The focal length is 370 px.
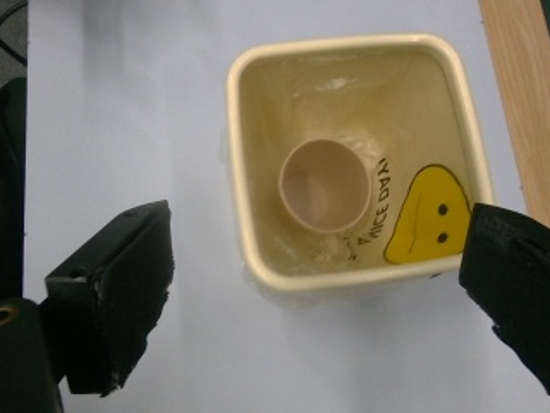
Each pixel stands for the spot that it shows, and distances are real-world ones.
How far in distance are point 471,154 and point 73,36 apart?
1.301 feet

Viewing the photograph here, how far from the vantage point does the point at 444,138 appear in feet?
0.870

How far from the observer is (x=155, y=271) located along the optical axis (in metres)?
0.083

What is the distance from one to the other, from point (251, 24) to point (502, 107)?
0.964ft

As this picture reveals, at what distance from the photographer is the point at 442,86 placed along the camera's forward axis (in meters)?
0.258

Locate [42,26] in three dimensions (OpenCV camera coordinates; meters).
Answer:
(-0.243, -0.187, 0.389)

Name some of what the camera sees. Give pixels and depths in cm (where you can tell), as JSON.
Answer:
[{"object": "bin", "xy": [260, 172]}, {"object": "cup", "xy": [323, 183], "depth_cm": 36.0}]

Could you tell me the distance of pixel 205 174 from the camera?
1.221 feet

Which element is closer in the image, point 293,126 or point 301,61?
point 301,61

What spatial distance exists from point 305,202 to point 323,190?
0.022 metres

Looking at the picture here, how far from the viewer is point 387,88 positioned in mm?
301

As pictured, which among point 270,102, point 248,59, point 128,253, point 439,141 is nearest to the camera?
point 128,253

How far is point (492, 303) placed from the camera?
0.082 m

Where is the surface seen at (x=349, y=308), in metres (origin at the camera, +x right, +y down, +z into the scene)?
(0.072, 0.098, 0.357)

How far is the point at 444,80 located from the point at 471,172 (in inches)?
2.67

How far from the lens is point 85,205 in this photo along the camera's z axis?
0.359m

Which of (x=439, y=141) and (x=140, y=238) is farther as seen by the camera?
(x=439, y=141)

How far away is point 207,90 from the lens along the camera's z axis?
0.389 meters
